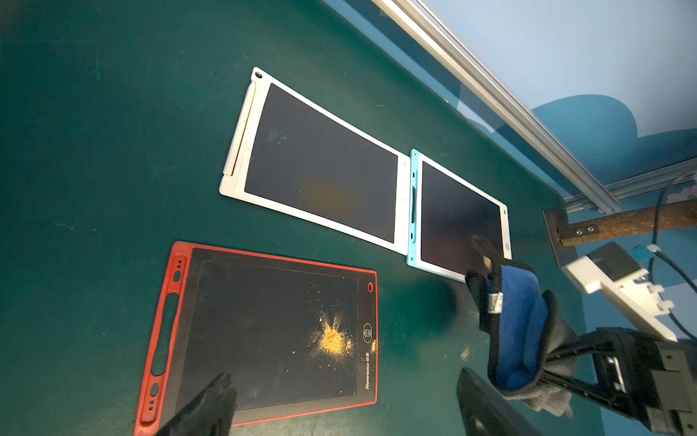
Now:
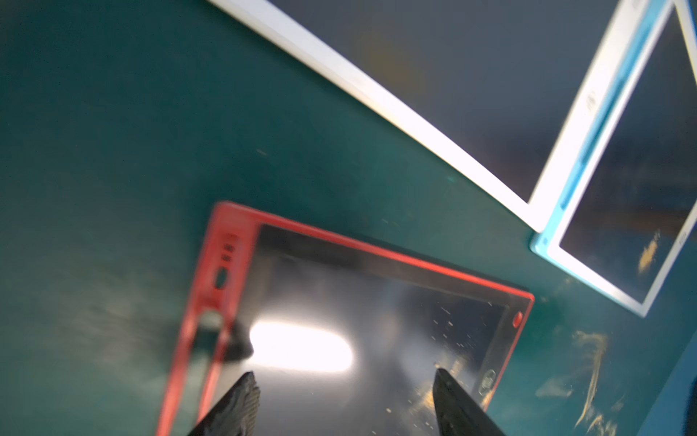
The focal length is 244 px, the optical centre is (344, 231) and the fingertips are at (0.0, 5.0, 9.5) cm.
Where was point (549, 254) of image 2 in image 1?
[418, 265]
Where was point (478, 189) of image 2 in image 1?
[366, 241]
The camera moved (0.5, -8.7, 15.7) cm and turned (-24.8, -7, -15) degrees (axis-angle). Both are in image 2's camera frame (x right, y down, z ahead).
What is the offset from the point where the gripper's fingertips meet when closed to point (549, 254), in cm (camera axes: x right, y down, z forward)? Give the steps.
Same point in image 1: (418, 265)
Lens distortion: small
Without the rotation = (418, 265) rotated by (24.8, 7, 15) degrees = (456, 181)
Disparity in x = 456 - 549 = -93 px
Pixels from centre = 456 - 344 = 112 px
Depth = (focal length × move right - pixels from centre × move ahead) / disparity = (244 × 0.5 - 112 × 15.7) / (-93) = (122 - 1758.4) / (-93) = -1636.4 / (-93) = 17.6 cm
Right of the camera ≈ 14.8 cm
Down from the camera ≈ 1.5 cm
From the fingertips = (right, down, depth) - fingertips = (14.8, 1.5, 17.6) - (0.0, 5.0, 9.5) = (14.8, -3.5, 8.1) cm
Between the fingers? no
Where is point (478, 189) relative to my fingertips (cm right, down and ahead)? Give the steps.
Same point in image 1: (366, 241)
Lens distortion: small
Without the rotation = (366, 241) rotated by (24.8, 7, 15) degrees = (411, 141)
Disparity in x = 411 - 478 = -67 px
Pixels from centre = 411 - 344 = 67 px
Depth = (focal length × move right - pixels from centre × move ahead) / disparity = (244 × 0.5 - 67 × 15.7) / (-67) = (122 - 1051.9) / (-67) = -929.9 / (-67) = 13.9 cm
Right of the camera ≈ 7.6 cm
Down from the camera ≈ -2.2 cm
From the fingertips = (right, down, depth) - fingertips = (7.6, -2.2, 13.9) - (0.0, 5.0, 9.5) = (7.6, -7.2, 4.4) cm
Between the fingers? no
